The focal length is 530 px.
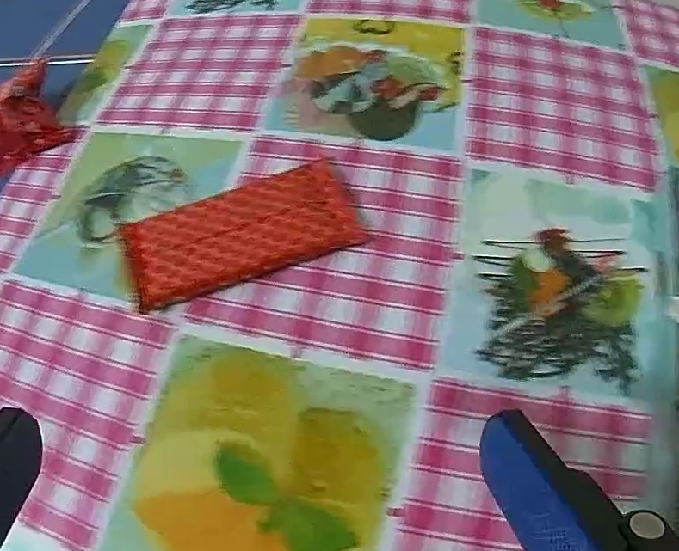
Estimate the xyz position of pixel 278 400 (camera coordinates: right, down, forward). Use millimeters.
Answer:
(-26, 55, 226)

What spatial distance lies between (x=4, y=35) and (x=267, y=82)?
340 millimetres

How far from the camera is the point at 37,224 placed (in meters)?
0.290

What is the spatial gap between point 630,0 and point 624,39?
0.215 feet

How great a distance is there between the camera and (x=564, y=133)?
28.4 centimetres

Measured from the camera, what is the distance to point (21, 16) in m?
0.445

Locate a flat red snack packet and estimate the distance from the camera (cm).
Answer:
[243, 232], 26.0 cm

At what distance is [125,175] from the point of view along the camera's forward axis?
30.2cm

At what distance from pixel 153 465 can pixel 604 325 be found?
21.8 cm

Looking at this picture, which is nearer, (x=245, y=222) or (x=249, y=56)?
(x=245, y=222)

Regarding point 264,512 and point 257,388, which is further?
point 257,388

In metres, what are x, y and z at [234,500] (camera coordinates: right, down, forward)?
(-0.042, 0.095, 0.205)

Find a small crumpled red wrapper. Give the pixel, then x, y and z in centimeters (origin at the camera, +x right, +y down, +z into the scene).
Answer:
(20, 116), at (-21.6, -11.0, 30.3)

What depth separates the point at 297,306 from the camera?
0.249 metres

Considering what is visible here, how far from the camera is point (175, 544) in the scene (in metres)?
0.195

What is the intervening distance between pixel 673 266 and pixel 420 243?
0.416 ft

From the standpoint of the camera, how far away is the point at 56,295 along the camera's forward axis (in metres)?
0.262

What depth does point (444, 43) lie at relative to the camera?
32.8 cm

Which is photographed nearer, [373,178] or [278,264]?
[278,264]
